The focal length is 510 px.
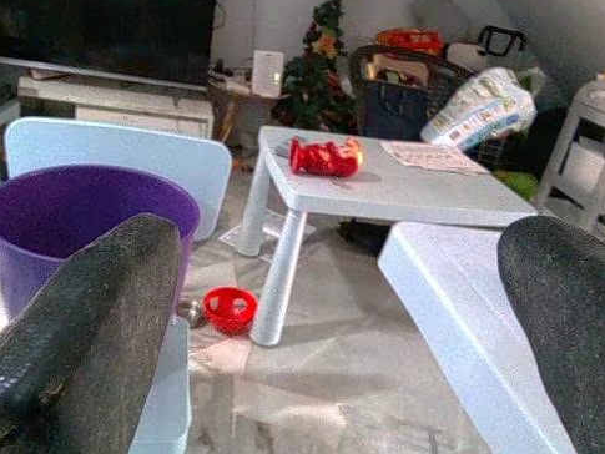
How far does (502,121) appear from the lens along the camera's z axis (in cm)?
169.3

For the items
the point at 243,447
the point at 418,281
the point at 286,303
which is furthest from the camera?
the point at 286,303

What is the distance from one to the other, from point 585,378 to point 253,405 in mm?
1142

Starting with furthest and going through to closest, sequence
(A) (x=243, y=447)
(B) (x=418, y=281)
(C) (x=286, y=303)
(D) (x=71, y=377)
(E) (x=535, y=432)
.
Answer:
1. (C) (x=286, y=303)
2. (A) (x=243, y=447)
3. (B) (x=418, y=281)
4. (E) (x=535, y=432)
5. (D) (x=71, y=377)

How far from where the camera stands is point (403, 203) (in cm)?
119.5

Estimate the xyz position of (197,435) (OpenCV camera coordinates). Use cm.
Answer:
(-21.3, 42.4, 105.1)

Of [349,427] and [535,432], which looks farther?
[349,427]

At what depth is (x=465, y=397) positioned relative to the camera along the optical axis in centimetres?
31.9

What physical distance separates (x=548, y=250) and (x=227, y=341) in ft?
4.183

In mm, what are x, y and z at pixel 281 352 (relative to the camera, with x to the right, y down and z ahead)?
(-53, 317, 1306)

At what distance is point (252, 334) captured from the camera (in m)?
1.320

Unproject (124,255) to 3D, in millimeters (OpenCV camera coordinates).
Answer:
(-27, 4, 77)

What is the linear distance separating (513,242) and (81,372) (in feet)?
0.263

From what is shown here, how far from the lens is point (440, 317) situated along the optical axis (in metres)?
0.358

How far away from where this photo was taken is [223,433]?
1.069m

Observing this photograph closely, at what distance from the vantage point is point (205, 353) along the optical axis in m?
1.255

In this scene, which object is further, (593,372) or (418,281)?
(418,281)

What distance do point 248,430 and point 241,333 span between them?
0.995ft

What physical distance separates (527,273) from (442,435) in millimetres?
1201

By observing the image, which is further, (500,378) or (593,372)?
(500,378)

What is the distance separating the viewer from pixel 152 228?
0.299 ft

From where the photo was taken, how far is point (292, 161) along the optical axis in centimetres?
123.1

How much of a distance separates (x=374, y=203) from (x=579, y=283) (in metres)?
1.102
